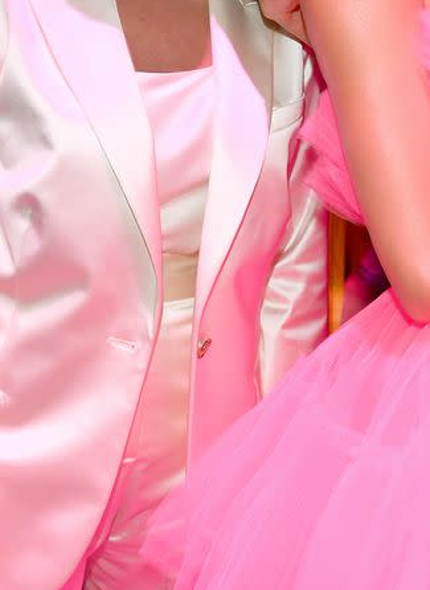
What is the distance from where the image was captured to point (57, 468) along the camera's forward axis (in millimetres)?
1827

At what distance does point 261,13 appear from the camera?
6.23ft

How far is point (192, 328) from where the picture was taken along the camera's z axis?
72.4 inches

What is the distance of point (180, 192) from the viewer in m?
1.87

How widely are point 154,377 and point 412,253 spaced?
2.09 ft

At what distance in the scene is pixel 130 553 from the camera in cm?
202

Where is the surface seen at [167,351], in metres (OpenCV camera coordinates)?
(-0.08, 0.09, 1.91)

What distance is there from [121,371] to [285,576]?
52 cm

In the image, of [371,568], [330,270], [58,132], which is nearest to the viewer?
[371,568]

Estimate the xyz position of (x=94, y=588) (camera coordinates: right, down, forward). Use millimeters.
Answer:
(-206, 504, 2090)

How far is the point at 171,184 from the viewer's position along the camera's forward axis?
185cm

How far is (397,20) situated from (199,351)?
623mm

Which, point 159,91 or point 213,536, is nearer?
point 213,536

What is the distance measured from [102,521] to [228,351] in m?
0.34

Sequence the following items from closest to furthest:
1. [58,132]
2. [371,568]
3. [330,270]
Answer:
[371,568]
[58,132]
[330,270]

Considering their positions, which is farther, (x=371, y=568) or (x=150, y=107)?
(x=150, y=107)

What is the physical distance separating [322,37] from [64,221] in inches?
19.3

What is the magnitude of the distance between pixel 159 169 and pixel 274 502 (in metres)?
0.62

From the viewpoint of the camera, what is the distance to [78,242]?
5.67 ft

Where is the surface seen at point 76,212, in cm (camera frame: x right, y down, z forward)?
(-20, -12, 172)

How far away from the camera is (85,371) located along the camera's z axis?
1.81 metres

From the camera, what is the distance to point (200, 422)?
185 centimetres
